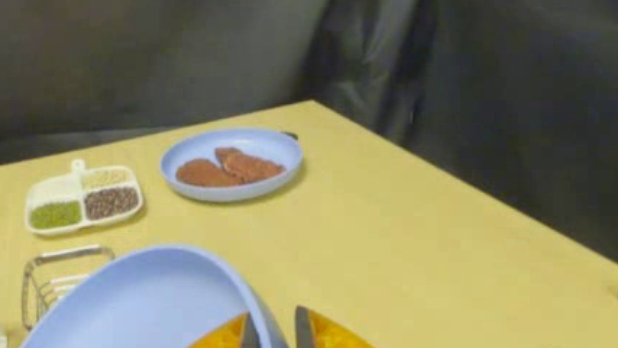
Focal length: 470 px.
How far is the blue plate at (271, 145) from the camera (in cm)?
66.5
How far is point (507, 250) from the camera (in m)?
0.46
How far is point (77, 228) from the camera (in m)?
0.52
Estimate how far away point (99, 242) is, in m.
0.51
